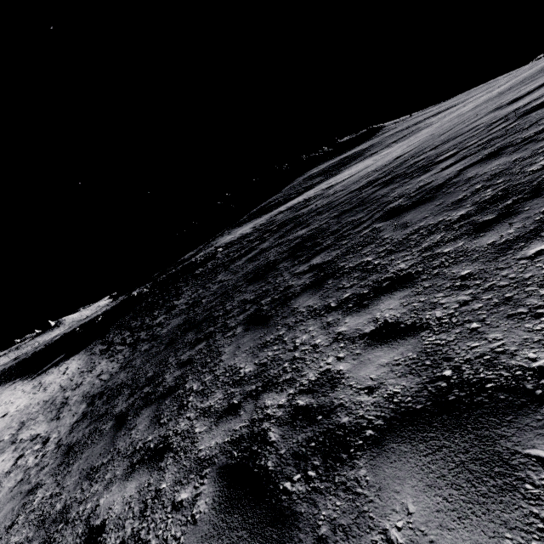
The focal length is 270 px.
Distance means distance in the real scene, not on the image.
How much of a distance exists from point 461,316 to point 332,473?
1676 mm

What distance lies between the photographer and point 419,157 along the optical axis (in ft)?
33.2

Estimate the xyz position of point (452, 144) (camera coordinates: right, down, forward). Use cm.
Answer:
(575, -407, 866)

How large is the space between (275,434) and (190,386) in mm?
3414

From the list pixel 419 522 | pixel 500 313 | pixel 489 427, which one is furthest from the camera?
pixel 500 313

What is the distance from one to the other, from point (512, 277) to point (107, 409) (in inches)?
410

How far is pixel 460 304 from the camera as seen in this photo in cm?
253

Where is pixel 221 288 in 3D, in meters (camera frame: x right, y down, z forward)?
(-2.52, 0.83, 13.57)

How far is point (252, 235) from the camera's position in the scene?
25719 millimetres

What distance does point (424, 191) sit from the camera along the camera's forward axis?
621cm

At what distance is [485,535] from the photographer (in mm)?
1195

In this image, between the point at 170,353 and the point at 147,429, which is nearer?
the point at 147,429

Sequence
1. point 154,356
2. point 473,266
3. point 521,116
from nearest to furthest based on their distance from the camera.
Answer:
1. point 473,266
2. point 521,116
3. point 154,356

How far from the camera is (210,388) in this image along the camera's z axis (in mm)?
4805

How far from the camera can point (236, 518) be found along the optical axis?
212 cm

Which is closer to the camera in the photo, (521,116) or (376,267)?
(376,267)

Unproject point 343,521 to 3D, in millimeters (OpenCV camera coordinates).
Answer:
(425, 1476, 1609)

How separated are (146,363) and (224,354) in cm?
621

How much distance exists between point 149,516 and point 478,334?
364 cm

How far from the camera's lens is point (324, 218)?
11664 millimetres

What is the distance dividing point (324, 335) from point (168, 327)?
11.9 m

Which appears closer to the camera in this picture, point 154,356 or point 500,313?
point 500,313

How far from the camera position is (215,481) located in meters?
2.64
